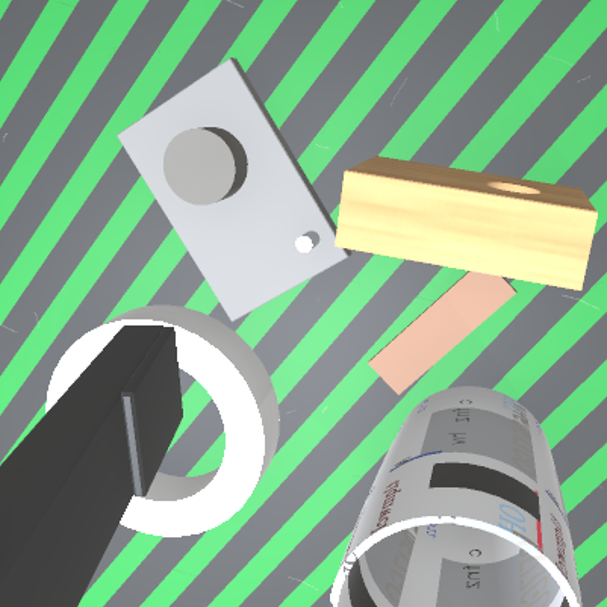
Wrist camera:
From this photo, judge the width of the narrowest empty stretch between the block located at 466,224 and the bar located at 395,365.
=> 0.009 meters.
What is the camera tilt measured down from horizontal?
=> 67°.
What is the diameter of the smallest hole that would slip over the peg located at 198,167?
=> 0.034 meters.
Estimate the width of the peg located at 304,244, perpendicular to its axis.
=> 0.008 meters.
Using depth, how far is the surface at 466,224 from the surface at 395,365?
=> 0.106 meters.
